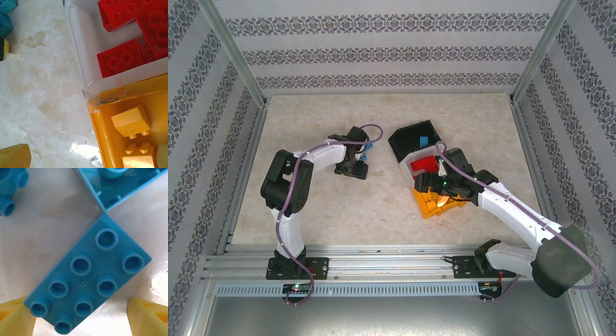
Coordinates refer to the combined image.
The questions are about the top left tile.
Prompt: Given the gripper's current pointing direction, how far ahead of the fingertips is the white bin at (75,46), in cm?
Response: 11.9 cm or so.

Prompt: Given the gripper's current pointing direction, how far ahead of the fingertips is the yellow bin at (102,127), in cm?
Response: 5.9 cm or so.

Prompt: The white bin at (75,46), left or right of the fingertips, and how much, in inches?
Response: It's 0.8 in left.

